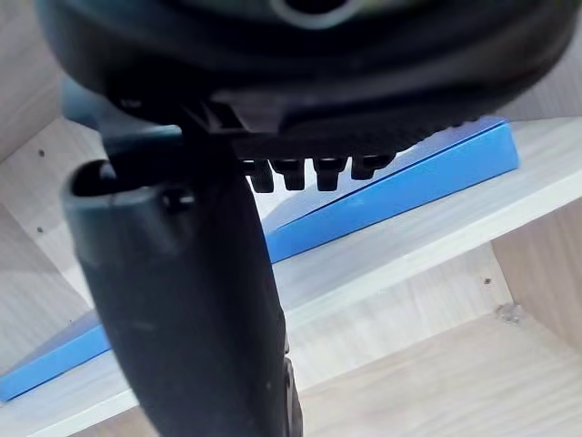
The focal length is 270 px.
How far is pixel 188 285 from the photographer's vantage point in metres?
0.052

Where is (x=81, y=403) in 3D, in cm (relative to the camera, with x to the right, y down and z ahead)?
(-15.9, 13.4, 19.8)

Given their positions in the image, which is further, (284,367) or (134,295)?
(284,367)

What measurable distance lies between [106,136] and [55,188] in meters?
0.536

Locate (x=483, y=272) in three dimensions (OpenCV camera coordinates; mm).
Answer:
(291, 79, 425)

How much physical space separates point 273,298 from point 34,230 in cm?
59.4

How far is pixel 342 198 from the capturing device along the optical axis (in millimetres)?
213

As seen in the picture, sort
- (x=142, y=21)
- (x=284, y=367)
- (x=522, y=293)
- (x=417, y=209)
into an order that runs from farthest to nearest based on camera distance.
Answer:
(x=522, y=293)
(x=417, y=209)
(x=284, y=367)
(x=142, y=21)

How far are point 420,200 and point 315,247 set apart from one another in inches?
3.44

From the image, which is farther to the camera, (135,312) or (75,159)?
(75,159)

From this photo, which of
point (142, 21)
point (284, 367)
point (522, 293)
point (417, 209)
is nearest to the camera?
point (142, 21)

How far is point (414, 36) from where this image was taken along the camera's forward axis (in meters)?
0.039

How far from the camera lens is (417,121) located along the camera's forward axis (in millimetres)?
56

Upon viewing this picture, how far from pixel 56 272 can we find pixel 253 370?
1.971 feet

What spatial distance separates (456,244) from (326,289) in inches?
2.97

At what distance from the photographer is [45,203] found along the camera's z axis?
0.454 m

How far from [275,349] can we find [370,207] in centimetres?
15.6

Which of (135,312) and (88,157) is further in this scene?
(88,157)

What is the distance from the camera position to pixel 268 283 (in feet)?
0.252

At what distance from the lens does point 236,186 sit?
0.064 meters

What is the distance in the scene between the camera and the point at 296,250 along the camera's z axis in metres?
0.230

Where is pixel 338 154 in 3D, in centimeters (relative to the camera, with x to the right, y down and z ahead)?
(1.2, -1.9, 7.6)

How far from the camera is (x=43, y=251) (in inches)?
18.78
